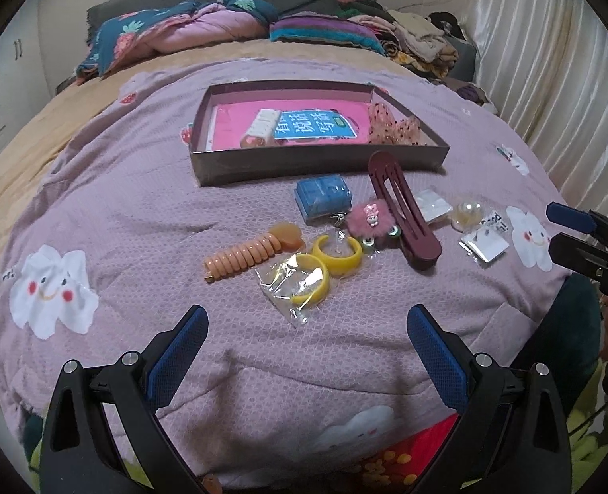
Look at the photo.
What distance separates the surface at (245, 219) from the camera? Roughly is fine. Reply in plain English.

Around 20 cm.

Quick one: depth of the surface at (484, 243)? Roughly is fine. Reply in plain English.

21 cm, roughly.

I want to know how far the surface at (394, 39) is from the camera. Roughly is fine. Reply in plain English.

Its depth is about 117 cm.

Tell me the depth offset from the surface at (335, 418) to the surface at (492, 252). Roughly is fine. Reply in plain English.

Close to 7 cm.

